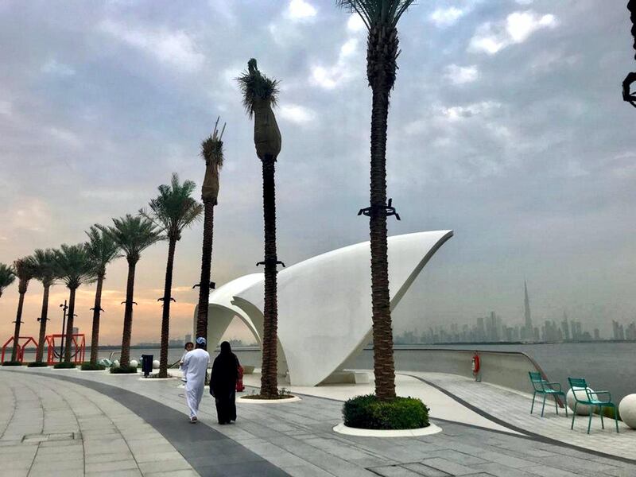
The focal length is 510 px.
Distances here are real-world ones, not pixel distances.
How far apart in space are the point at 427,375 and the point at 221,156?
13010mm

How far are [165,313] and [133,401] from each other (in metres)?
10.9

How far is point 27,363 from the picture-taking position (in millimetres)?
42000

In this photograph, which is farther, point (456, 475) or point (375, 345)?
point (375, 345)

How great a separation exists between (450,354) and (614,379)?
92.4 feet

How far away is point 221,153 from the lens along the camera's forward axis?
22.0m

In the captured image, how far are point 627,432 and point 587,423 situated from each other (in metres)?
0.96

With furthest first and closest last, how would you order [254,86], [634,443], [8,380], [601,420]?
[8,380] → [254,86] → [601,420] → [634,443]

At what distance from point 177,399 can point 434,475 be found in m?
10.2

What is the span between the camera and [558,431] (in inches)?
350

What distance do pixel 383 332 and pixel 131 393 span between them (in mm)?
10502

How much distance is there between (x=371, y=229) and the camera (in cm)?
947

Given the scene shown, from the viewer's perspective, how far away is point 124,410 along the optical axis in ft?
37.4

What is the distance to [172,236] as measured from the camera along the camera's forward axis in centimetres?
2539

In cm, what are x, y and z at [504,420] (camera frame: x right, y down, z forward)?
(376, 367, 1025)

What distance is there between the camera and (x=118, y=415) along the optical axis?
10.6 m

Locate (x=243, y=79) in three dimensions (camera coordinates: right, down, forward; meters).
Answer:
(-2.24, -4.81, 15.32)

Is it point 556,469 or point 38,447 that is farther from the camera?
point 38,447

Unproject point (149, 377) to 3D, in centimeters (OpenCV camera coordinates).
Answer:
(-806, 662, 2423)

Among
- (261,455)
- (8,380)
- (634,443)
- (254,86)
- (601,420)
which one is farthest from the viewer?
(8,380)

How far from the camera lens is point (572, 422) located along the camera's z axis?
9523mm

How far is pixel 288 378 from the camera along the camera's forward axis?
841 inches
